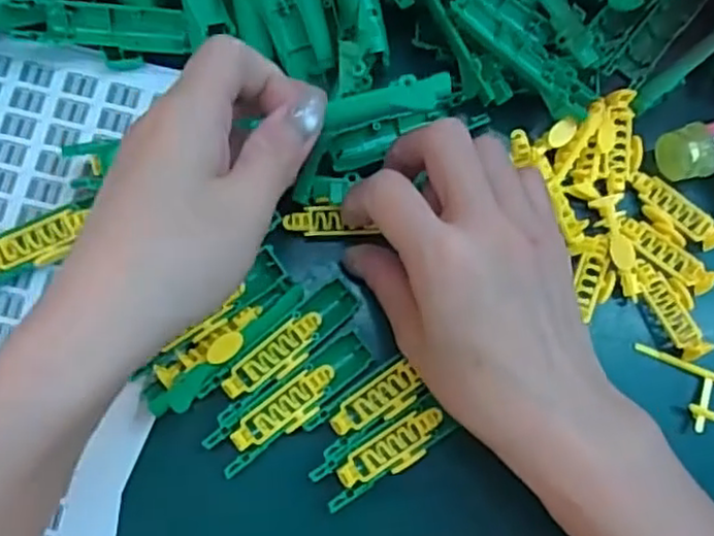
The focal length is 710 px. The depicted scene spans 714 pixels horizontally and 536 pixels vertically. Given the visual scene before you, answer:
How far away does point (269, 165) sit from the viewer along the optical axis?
247 millimetres

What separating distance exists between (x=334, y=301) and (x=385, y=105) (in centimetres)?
8.8

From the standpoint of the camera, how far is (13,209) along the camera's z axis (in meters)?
0.312

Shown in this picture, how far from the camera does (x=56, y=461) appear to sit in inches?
8.62

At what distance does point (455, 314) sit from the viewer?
0.815ft

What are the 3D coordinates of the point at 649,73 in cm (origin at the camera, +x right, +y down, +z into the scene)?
(13.9, -9.3, 34.0)

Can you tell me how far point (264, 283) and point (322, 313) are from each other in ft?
0.092

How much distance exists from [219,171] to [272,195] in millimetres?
22

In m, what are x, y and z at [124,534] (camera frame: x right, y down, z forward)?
(-0.095, 0.109, 0.292)

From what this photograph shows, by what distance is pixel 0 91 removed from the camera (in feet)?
1.054

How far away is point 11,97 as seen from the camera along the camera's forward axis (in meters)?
0.322

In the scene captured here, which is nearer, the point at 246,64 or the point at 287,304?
the point at 246,64

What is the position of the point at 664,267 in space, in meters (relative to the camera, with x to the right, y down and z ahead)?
(0.140, 0.000, 0.325)

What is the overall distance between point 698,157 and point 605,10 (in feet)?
0.279

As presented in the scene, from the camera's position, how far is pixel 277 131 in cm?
25.4

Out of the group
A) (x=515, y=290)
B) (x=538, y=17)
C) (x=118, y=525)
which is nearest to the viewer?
(x=515, y=290)

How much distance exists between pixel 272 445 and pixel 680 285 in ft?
0.639

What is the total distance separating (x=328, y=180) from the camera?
12.21 inches

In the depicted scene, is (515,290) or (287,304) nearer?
(515,290)

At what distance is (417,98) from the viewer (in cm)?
27.2

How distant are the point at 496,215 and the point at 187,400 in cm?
14.3

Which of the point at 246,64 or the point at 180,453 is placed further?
the point at 180,453

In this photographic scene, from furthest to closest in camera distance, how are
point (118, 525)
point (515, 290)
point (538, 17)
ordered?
point (538, 17), point (118, 525), point (515, 290)
